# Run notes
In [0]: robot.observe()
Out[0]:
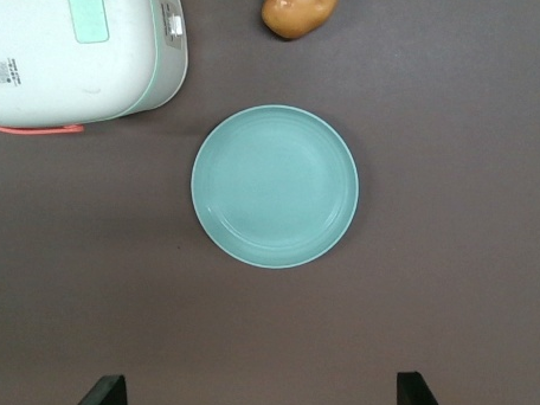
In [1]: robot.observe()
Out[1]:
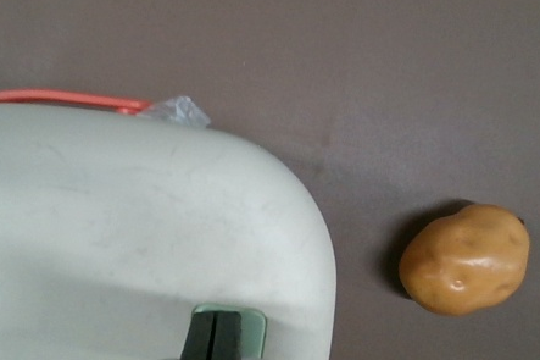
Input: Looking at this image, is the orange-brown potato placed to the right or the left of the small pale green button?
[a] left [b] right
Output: b
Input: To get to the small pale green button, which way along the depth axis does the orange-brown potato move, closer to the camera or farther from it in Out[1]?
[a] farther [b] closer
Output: b
